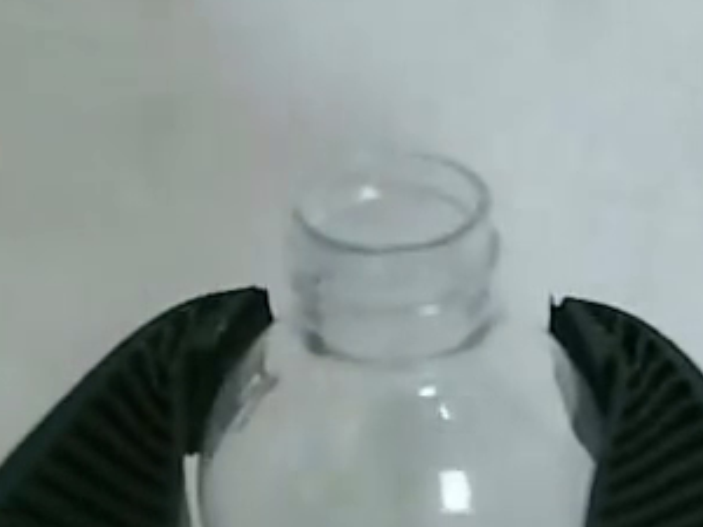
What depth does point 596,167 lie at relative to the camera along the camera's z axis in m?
0.162

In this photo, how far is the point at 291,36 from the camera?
16.0 cm

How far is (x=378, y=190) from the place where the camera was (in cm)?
16.4

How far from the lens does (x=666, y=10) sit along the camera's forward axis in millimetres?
157

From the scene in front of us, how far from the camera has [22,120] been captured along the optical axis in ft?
0.537

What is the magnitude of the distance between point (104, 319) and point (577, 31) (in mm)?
86

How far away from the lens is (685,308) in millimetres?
167

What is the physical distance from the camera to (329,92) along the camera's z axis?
0.162 metres

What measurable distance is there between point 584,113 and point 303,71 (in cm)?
4.4

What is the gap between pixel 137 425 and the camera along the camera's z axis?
0.110 meters

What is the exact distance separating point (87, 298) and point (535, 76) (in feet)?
0.256

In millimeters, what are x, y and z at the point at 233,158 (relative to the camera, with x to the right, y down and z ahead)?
(-18, -16, 164)

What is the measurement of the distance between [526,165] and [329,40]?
36 millimetres

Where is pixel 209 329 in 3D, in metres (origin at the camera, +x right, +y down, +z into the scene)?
(-0.016, 0.008, 0.124)

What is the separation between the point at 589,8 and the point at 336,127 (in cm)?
4.3

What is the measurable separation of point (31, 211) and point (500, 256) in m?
0.073

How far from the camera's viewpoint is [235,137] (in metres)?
0.163

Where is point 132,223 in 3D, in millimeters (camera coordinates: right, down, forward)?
(-34, -6, 167)
